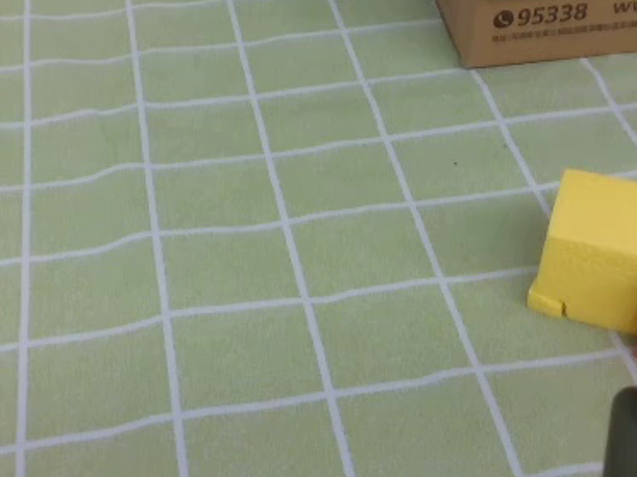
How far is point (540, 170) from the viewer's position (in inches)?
16.69

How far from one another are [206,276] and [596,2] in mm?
213

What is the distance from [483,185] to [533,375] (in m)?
0.096

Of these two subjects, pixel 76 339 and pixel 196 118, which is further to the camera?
pixel 196 118

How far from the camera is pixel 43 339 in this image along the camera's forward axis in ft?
1.186

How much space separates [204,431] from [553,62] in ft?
0.815

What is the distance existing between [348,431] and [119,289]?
4.07 inches

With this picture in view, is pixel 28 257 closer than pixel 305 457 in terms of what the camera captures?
No

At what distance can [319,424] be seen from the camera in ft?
1.100

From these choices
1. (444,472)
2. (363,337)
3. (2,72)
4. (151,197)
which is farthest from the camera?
(2,72)

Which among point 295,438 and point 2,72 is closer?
point 295,438

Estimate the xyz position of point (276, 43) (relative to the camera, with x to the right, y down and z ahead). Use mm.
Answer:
(-20, -94, 493)

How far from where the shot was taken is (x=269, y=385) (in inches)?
13.64

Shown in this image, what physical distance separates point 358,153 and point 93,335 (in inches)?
5.47

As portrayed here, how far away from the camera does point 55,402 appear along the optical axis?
0.342 meters

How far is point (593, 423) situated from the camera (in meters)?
0.335

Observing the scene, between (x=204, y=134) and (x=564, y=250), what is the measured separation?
0.556 feet

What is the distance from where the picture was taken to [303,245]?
0.394 m

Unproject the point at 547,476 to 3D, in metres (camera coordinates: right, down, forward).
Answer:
(0.069, 0.072, 0.322)

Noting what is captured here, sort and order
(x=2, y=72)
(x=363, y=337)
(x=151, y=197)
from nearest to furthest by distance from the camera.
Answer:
1. (x=363, y=337)
2. (x=151, y=197)
3. (x=2, y=72)

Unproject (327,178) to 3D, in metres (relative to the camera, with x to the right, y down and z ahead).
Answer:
(0.004, -0.025, 0.422)

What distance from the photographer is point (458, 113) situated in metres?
0.452

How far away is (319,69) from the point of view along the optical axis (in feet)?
1.567
